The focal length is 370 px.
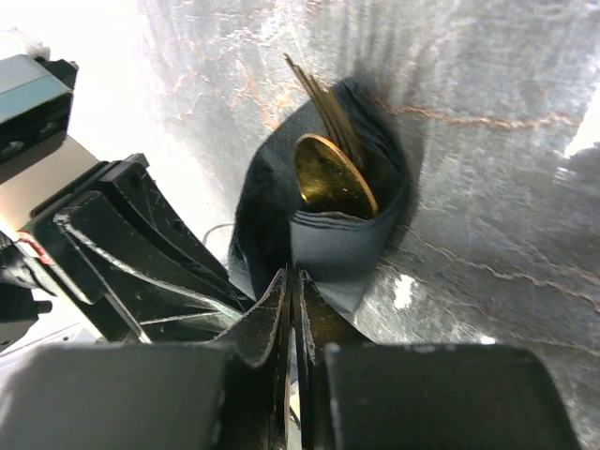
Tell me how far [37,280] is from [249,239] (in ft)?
0.497

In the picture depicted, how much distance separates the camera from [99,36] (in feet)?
1.842

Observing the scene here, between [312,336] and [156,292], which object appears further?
[156,292]

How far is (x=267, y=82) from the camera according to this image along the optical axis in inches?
6.01

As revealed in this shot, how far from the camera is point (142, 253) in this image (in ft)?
0.595

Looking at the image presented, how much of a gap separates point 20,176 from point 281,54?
13.0 centimetres

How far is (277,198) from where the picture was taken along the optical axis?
0.438 feet

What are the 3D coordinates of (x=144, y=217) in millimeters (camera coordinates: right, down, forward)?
(-78, -5, 187)

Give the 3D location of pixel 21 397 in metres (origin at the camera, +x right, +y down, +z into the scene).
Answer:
(-0.024, 0.015, 0.031)

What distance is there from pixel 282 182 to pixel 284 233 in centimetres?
2.1

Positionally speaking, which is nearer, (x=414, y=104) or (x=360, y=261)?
(x=414, y=104)

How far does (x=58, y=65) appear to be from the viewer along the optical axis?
161 millimetres

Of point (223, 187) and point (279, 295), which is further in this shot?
point (223, 187)

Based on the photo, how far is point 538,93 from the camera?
0.065 meters

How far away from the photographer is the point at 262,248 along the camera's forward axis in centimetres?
14.3

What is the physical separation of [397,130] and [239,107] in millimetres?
112

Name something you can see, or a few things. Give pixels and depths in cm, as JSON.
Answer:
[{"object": "rolled napkin", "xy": [343, 252], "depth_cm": 11.9}]

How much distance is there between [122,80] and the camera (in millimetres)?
542
